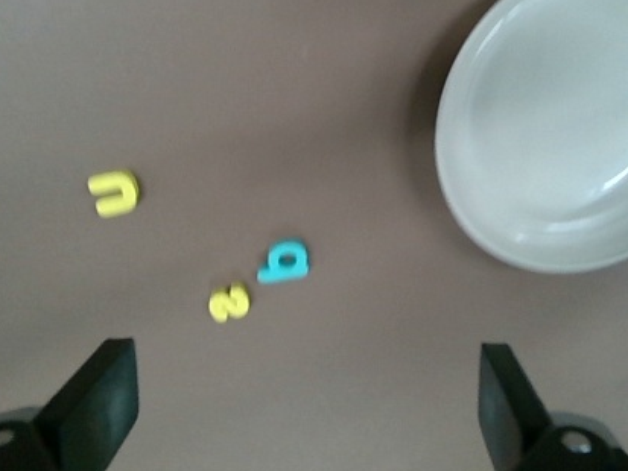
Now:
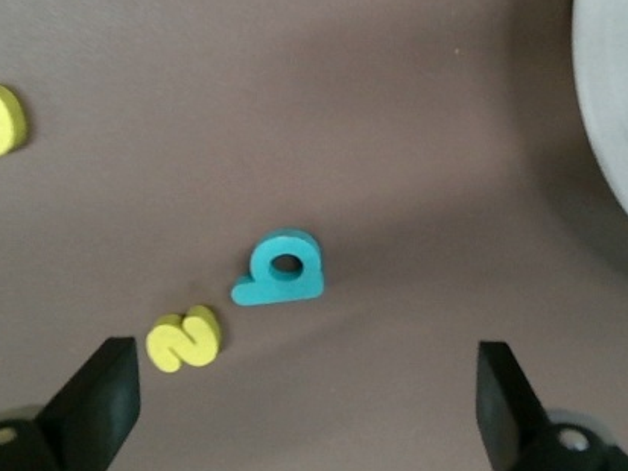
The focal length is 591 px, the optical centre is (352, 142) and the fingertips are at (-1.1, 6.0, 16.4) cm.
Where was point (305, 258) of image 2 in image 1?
[297, 255]
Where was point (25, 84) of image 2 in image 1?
[138, 166]
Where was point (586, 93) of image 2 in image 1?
[439, 168]
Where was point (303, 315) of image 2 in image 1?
[297, 286]
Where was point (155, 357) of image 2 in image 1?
[214, 312]
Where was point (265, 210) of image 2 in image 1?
[274, 229]
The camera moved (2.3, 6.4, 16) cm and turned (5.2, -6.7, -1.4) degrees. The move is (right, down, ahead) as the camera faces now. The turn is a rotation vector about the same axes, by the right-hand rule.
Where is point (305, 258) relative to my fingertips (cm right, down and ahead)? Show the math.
Same point in image 1: (297, 255)
Lens distortion: small
With the camera's turn undone = (297, 255) rotated by (-5.2, 6.7, 1.4) degrees = (362, 311)
Disparity in x = 362 − 305 = 57 px
Pixels from centre = 362 − 352 = 10 px
Depth = (focal length × move right − pixels from centre × move ahead) ÷ disparity = (591 × 2.3 − 10 × 16) ÷ 57 = (1359.3 − 160) ÷ 57 = 1199.3 ÷ 57 = 21.0 cm
Right of the camera = (x − centre x) × depth ÷ focal length = (305 − 352) × 21.0 ÷ 591 = -1.7 cm
Down from the camera = (y − centre y) × depth ÷ focal length = (258 − 142) × 21.0 ÷ 591 = 4.1 cm
From the fingertips = (right, down, depth) − fingertips = (-1.7, 4.1, 21.0) − (-1.1, 6.0, 16.4) = (-0.6, -1.9, 4.6) cm
Between the fingers? no
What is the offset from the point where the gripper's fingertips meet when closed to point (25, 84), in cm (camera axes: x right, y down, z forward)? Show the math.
Same point in image 1: (138, 166)
Lens distortion: small
With the camera's turn undone = (138, 166) rotated by (-5.2, 6.7, 1.4) degrees = (211, 214)
Disparity in x = 211 − 25 = 186 px
Pixels from centre = 211 − 352 = -141 px
Depth = (focal length × move right − pixels from centre × move ahead) ÷ disparity = (591 × 2.3 − (-141) × 16) ÷ 186 = (1359.3 − (-2256)) ÷ 186 = 3615.3 ÷ 186 = 19.4 cm
Right of the camera = (x − centre x) × depth ÷ focal length = (25 − 352) × 19.4 ÷ 591 = -10.7 cm
Down from the camera = (y − centre y) × depth ÷ focal length = (84 − 142) × 19.4 ÷ 591 = -1.9 cm
From the fingertips = (right, down, depth) − fingertips = (-10.7, -1.9, 19.4) − (-1.1, 6.0, 16.4) = (-9.6, -7.9, 3.0) cm
Between the fingers? no
